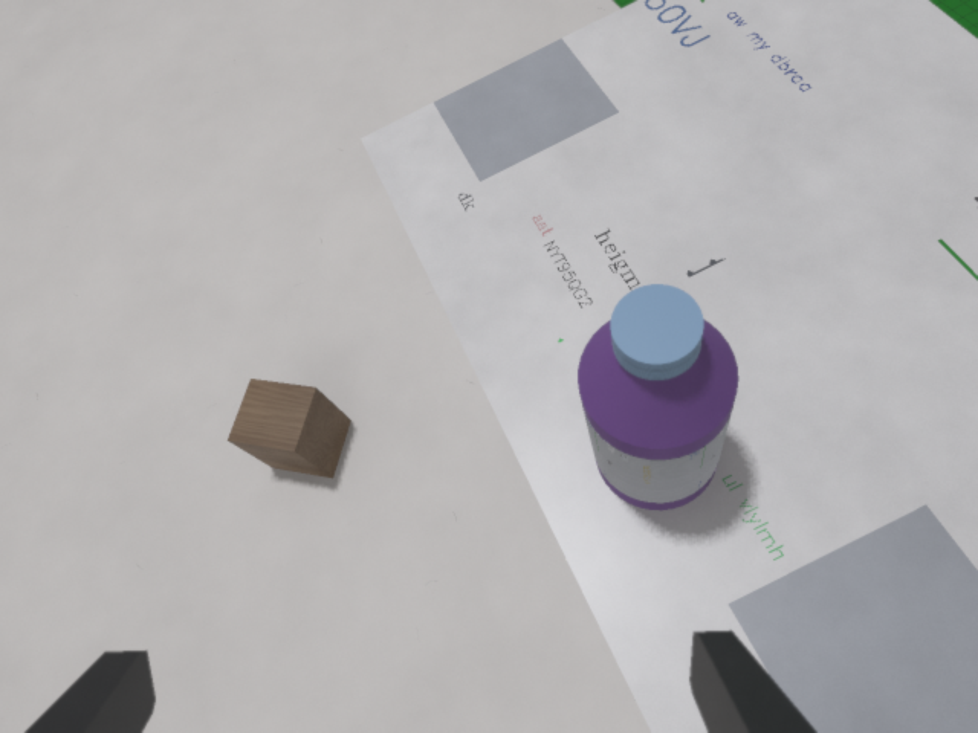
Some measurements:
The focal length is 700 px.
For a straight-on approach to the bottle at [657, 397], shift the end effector 7.4 cm to the right and 1.1 cm up.
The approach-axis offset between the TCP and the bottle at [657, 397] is 12.0 cm.
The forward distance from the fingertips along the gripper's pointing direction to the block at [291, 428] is 21.8 cm.
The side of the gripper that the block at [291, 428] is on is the left.
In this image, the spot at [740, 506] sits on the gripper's right.
